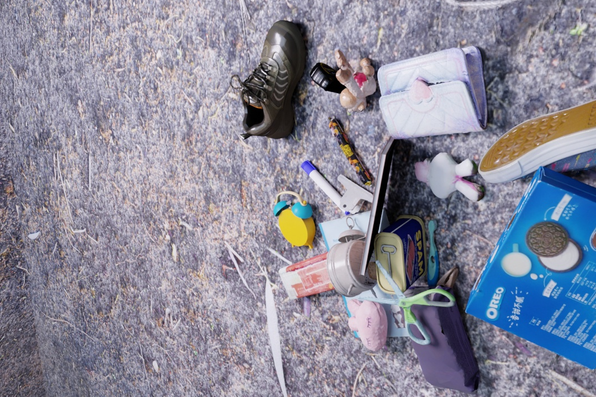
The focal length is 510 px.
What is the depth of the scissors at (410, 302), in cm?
84.4
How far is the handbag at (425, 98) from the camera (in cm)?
78.8
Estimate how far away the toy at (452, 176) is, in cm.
82.1
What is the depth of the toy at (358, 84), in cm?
88.5
